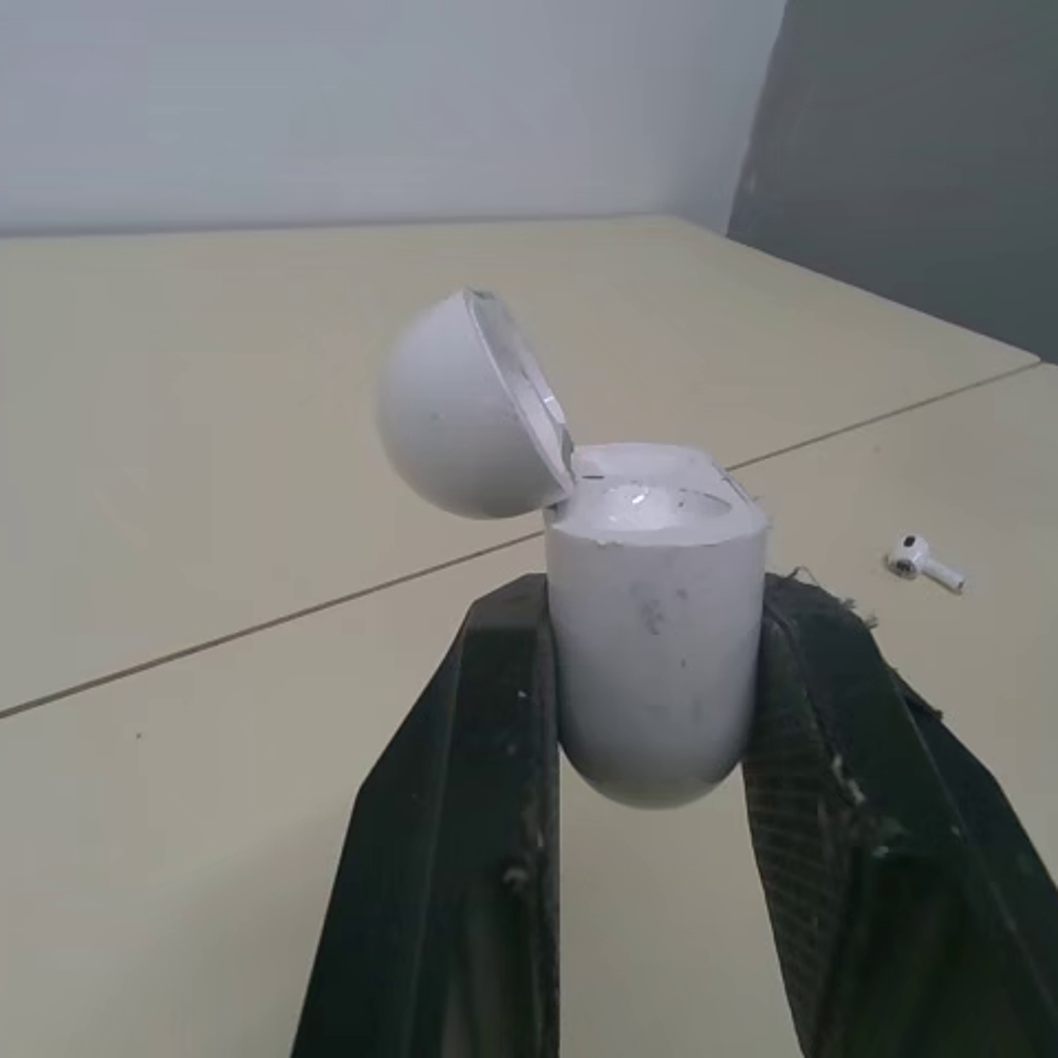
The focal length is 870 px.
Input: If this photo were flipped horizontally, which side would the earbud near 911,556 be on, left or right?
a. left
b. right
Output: a
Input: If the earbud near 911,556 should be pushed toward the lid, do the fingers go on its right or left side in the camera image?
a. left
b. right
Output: b
